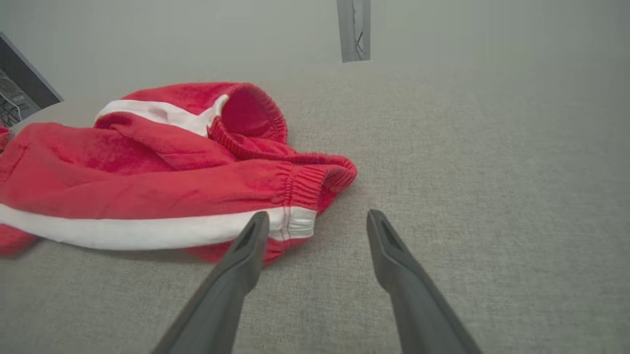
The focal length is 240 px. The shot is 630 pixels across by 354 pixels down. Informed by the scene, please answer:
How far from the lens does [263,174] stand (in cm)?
12.6

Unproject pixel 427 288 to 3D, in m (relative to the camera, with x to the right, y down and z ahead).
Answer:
(0.032, 0.026, 0.068)

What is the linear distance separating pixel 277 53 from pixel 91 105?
16.51 inches

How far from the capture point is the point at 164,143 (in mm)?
160

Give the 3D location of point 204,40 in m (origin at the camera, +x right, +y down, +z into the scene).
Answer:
(-0.285, -0.404, 0.615)

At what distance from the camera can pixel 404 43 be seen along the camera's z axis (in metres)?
0.57

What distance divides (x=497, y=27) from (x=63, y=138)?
2.455ft

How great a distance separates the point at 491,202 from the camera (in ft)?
0.48

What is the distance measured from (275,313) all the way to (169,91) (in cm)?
19.8

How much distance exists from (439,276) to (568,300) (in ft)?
0.19

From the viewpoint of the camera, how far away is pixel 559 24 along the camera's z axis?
0.47 m

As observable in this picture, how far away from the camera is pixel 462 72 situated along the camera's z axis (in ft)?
0.87

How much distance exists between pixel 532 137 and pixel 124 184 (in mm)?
286

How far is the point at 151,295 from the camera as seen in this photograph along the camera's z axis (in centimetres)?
14.8

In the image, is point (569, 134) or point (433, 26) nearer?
point (569, 134)

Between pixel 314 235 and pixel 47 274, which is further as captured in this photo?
pixel 47 274

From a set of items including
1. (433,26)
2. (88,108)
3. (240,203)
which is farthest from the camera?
(433,26)

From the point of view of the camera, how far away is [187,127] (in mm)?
184

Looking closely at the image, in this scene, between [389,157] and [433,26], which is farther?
[433,26]

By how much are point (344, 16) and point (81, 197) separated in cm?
61.1

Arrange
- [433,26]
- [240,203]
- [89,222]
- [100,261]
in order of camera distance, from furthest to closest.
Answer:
1. [433,26]
2. [100,261]
3. [89,222]
4. [240,203]

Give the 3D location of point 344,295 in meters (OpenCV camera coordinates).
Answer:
(0.016, 0.052, 0.128)

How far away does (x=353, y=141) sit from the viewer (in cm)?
20.3
